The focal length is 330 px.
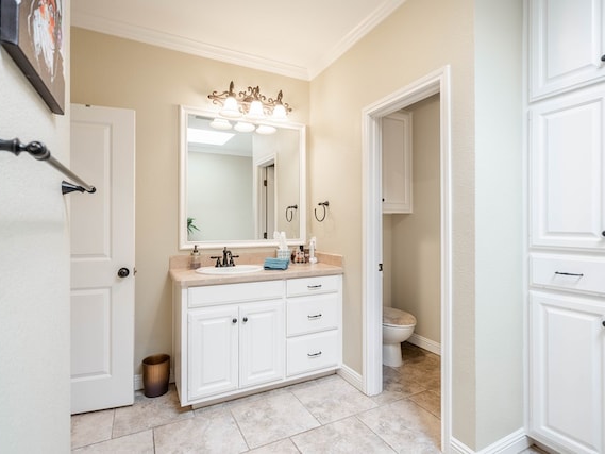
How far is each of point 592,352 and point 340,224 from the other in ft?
5.36

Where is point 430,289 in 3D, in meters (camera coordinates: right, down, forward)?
(1.23, 0.60, 3.13)

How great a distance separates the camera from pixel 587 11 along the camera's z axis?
147 cm

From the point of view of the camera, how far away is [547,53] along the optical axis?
1630 millimetres

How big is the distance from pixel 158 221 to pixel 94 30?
1415 mm

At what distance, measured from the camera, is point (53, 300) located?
2.94ft

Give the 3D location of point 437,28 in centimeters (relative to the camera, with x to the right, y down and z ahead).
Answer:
(73, -107, 175)

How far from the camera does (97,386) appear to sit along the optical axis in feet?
7.02

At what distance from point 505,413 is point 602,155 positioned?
1317 mm

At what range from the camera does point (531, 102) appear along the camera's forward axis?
1683 millimetres

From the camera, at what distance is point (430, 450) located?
1722mm

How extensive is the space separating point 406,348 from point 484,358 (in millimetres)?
1731

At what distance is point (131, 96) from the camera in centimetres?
244

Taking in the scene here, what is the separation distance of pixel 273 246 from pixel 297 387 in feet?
3.81

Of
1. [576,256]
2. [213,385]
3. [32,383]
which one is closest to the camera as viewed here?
[32,383]

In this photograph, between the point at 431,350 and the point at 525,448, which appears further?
the point at 431,350

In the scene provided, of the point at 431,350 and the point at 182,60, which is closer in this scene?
the point at 182,60

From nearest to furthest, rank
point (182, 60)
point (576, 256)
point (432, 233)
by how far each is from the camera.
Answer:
point (576, 256) < point (182, 60) < point (432, 233)

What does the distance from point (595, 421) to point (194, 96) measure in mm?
3138

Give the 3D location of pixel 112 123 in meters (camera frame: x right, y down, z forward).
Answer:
(-1.25, -0.68, 2.17)

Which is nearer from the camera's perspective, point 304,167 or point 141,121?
point 141,121

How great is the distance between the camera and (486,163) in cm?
159

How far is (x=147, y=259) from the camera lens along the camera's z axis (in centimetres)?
247
